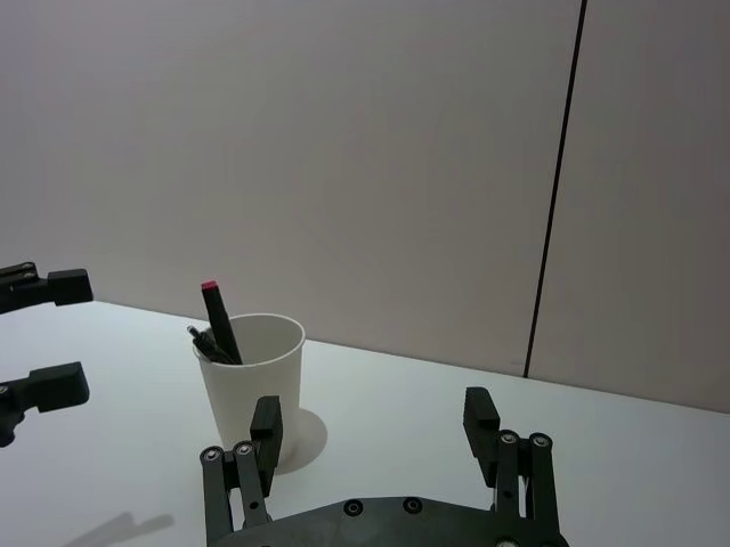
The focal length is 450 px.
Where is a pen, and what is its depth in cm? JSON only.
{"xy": [221, 329], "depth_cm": 37.1}
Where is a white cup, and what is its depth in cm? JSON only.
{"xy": [269, 339], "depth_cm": 40.2}
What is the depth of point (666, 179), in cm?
39.9
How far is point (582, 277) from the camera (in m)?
0.454
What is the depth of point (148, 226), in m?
0.606
